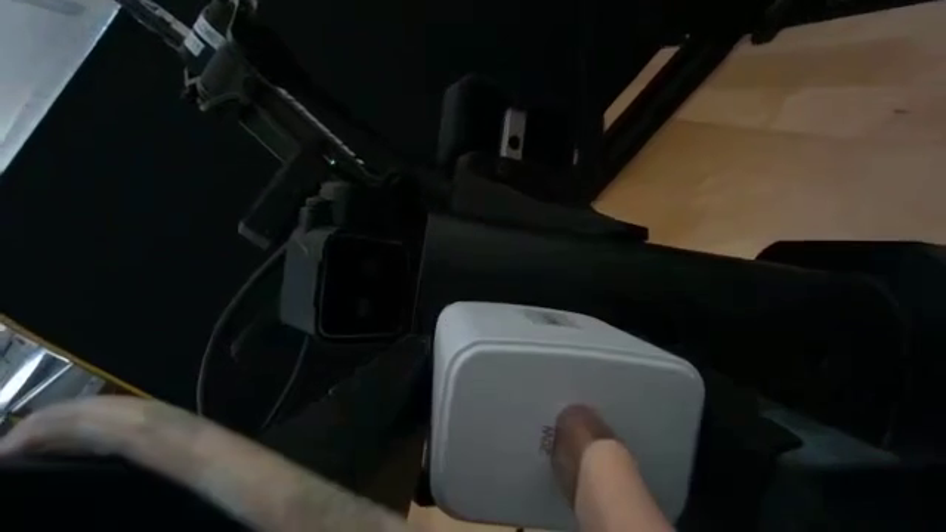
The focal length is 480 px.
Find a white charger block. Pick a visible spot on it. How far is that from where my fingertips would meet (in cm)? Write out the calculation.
Where the fingertips would meet: pixel (521, 354), depth ≈ 11.0 cm
White charger block: pixel (529, 361), depth ≈ 7.2 cm
Ahead = object depth − fingertip depth = 7.2 − 11.0 = -3.8 cm
Right of the fingertips ≈ -0.2 cm
Down from the fingertips ≈ -0.5 cm
Total distance = √(ahead² + right² + down²) = √((-3.8)² + (-0.2)² + (-0.5)²) = 3.8 cm
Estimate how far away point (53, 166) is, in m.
1.000
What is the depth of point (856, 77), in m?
0.333
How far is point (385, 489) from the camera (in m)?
0.073
